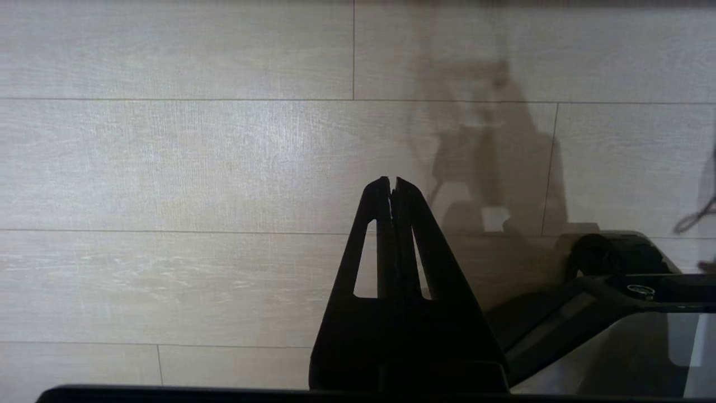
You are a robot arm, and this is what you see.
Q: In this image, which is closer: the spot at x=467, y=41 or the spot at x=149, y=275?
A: the spot at x=467, y=41
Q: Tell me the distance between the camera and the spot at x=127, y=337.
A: ~60.1 cm
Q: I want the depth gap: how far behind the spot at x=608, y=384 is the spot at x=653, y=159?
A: ~19.4 cm
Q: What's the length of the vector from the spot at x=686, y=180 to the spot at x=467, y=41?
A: ~37.7 cm
